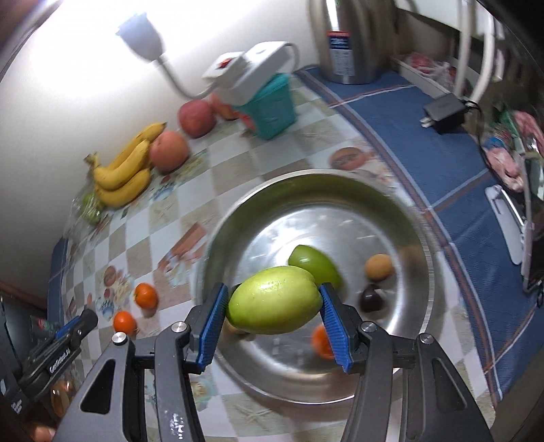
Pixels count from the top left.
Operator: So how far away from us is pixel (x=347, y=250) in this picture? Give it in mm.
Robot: around 204 mm
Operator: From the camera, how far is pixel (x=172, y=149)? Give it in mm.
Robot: around 302 mm
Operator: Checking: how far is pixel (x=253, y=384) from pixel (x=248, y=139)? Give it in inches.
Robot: around 13.0 in
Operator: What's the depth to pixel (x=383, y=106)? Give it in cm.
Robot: around 26.2 cm
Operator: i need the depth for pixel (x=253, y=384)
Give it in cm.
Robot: around 15.2 cm
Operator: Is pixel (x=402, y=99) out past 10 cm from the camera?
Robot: yes
